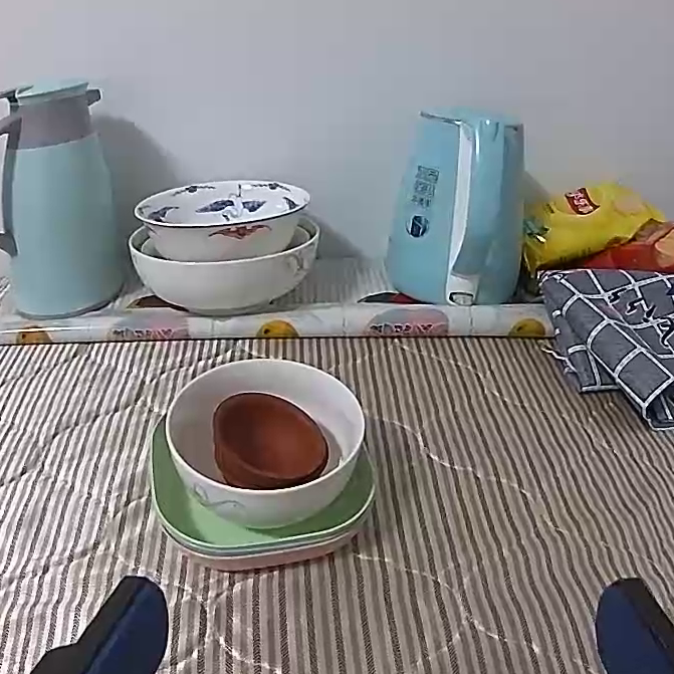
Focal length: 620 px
If the photo were rotated 180 degrees, which side of the blue kettle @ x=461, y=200 would the pale blue thermos jug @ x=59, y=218 be on, left or right?
(a) left (b) right
(b)
To drag the pale blue thermos jug away from the centre of the photo, which way should it be pulled, left or right?
(a) left (b) right
(a)
If this photo were flipped top-to-bottom, on which side would the blue kettle appear, right or left?
(a) left (b) right
(b)
